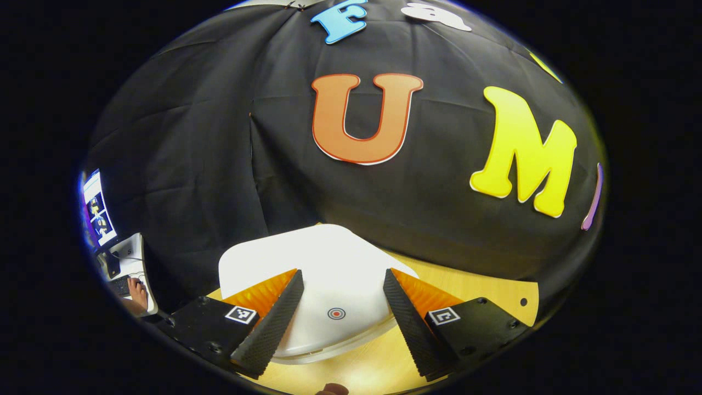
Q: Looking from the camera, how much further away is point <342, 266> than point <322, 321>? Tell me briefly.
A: It's 2.6 in farther away.
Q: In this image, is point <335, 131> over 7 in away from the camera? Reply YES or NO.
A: YES.
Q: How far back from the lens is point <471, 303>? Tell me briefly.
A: The camera is 2.6 in from point <471, 303>.
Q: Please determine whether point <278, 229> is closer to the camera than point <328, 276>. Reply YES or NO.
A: NO.
